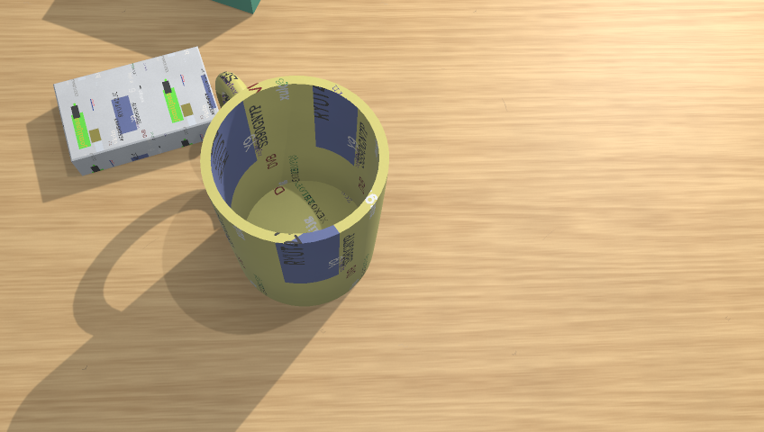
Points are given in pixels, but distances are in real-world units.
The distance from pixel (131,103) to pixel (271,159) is 101 mm.
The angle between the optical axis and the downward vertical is 22 deg.
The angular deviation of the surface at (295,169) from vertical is 1 deg.
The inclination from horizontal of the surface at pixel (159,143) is 90 deg.
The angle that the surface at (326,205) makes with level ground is 0 deg.
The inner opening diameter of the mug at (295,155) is 76 mm.
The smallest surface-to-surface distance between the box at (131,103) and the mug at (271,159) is 19 mm.
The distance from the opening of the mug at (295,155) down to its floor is 105 mm.
